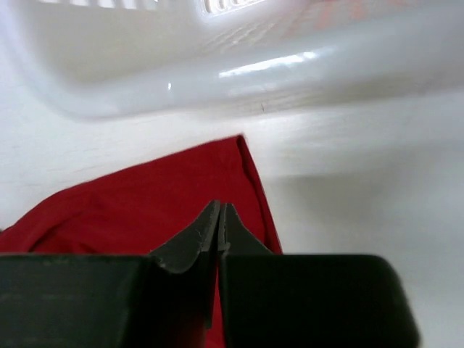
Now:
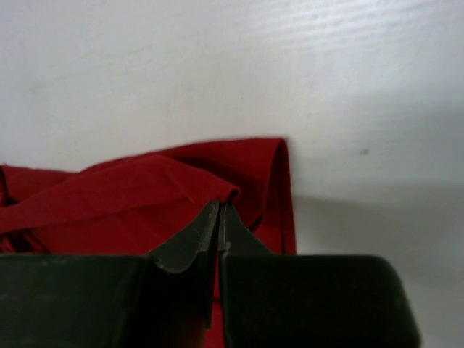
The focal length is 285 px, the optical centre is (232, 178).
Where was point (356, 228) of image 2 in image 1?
hidden
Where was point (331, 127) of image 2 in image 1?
[322, 249]
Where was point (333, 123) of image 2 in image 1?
[323, 246]
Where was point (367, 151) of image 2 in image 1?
hidden
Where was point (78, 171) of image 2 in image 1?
hidden
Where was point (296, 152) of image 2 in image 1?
hidden
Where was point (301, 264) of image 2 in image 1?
on the gripper
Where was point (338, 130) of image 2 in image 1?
[328, 251]
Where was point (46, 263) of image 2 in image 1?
on the gripper
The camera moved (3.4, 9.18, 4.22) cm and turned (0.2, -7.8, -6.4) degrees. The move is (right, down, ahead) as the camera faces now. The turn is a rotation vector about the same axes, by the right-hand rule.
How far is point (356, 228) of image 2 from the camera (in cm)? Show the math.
Same point in image 1: hidden, so can't triangulate
Estimated depth: about 17.1 cm
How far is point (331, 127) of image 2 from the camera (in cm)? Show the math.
Same point in image 1: (322, 249)
Lens distortion: small
With the camera's turn undone = (322, 249) rotated by (-0.2, 7.8, 6.4) degrees = (358, 266)
Shift in y = 266 - 127 = 139 px
Pixels from centre = 266 - 178 = 88 px
Depth = (focal length * move down - pixels from centre * move ahead) / shift = (285 * 9.18 - 88 * 4.22) / 139 = (2616.3 - 371.36) / 139 = 2244.94 / 139 = 16.2 cm
